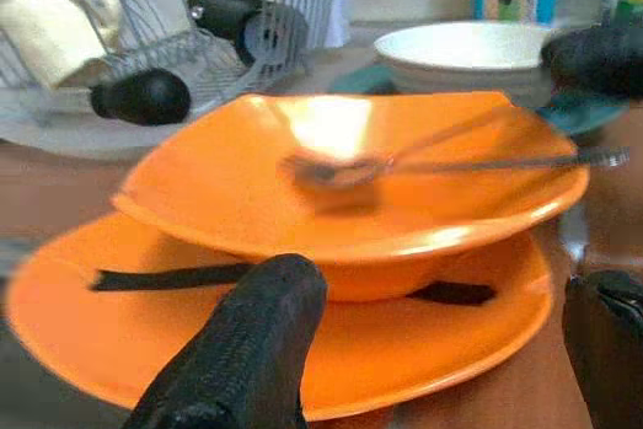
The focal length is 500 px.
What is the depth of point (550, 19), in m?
0.589
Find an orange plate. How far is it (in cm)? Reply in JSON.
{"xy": [381, 354], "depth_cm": 18.4}
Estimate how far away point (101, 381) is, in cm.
15.8
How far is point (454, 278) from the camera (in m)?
0.220
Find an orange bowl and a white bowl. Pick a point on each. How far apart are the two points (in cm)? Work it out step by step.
Orange bowl: at (214, 188), depth ~ 23.4 cm
White bowl: at (419, 71), depth ~ 32.5 cm
Offset in the image plane ~ 13.2 cm
Depth offset = 32.5 - 23.4 = 9.1 cm
Total distance = sqrt(offset in the image plane**2 + depth offset**2) = sqrt(13.2**2 + 9.1**2) = 16.0 cm
